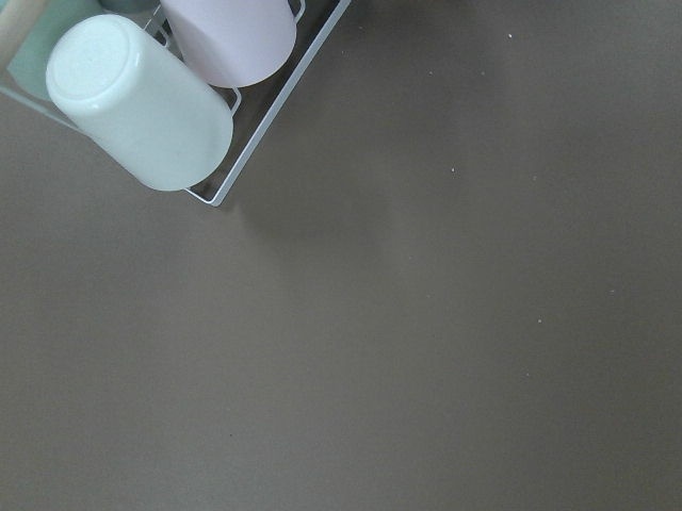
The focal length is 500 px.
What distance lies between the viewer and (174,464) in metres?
0.39

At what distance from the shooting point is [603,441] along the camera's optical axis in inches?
13.78

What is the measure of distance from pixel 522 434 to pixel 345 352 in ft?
0.46

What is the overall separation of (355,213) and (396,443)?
177 mm

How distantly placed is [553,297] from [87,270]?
1.209 ft

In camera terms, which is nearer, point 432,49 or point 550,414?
point 550,414

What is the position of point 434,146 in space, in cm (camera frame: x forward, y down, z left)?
(38.0, -8.6, -7.1)

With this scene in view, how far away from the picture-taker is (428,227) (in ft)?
1.24

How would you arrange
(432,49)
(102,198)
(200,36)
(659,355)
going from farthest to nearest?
(102,198)
(432,49)
(659,355)
(200,36)

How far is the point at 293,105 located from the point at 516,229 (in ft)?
0.65

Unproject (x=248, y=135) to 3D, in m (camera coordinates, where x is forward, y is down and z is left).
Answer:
(0.398, -0.099, 0.074)

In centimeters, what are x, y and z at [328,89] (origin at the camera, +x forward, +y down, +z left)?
(39.4, -13.4, 1.0)

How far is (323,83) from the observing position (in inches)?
15.55

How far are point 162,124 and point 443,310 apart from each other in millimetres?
231

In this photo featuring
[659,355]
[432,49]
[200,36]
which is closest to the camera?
[200,36]

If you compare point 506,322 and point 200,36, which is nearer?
point 200,36

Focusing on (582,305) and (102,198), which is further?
(102,198)

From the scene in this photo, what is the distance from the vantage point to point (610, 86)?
1.201 ft

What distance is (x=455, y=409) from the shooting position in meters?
0.37

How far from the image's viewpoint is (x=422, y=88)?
38.4cm

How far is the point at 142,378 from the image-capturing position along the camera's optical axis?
1.310 feet

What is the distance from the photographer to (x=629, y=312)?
1.157 ft

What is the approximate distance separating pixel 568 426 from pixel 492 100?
24.6 centimetres
